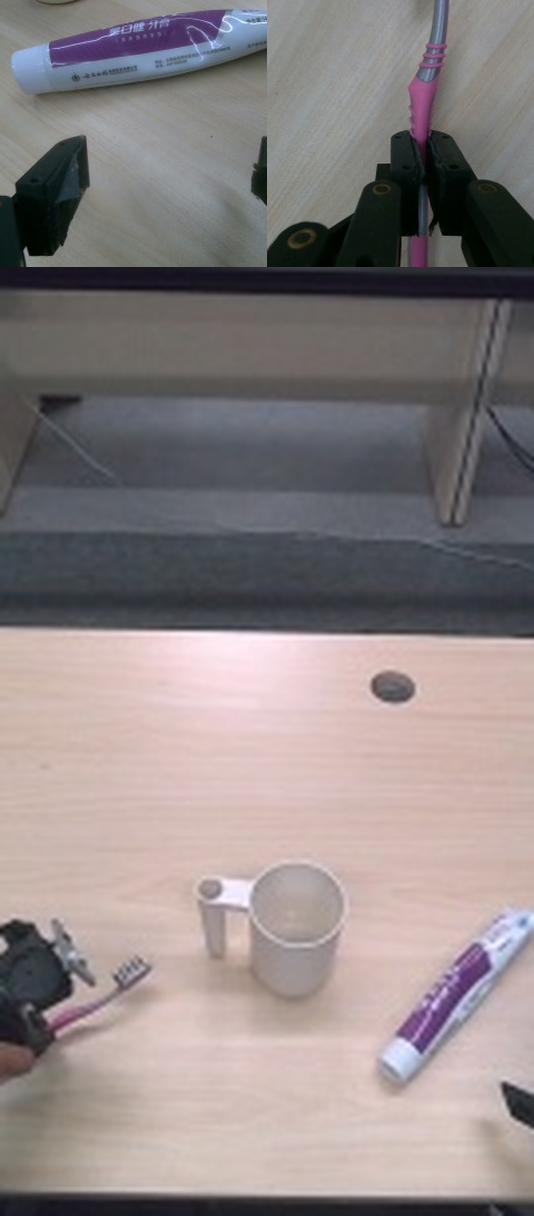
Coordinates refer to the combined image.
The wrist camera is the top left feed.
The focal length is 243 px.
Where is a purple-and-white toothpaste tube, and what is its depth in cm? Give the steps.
Pixel: (165, 47)
Endpoints: (176, 15), (188, 71)
Apparent span = sqrt((188 - 176)**2 + (71 - 15)**2) = 57 px
Physical span ~ 3.4 cm
Distance from the camera = focal length * physical span / apparent span = 243 * 3.4 / 57 = 14.5 cm
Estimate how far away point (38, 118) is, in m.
0.152
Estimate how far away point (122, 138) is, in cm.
14.1
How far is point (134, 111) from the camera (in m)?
0.150
